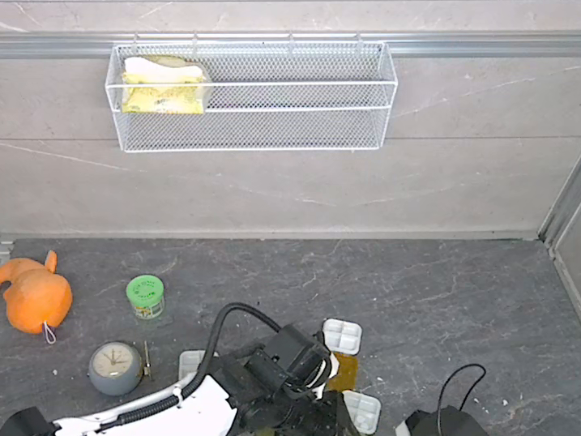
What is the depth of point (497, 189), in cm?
118.5
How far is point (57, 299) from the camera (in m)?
1.040
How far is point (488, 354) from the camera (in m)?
1.052
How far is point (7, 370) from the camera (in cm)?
103.1
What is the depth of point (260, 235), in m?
1.246
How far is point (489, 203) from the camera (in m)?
1.206
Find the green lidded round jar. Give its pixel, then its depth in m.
(145, 292), 1.076 m
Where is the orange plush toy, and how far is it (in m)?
(37, 297), 1.030 m
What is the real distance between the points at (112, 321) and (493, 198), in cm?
79.7
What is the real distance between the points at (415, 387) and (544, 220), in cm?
52.2
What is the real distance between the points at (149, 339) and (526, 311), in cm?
70.9
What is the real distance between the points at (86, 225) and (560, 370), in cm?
95.2
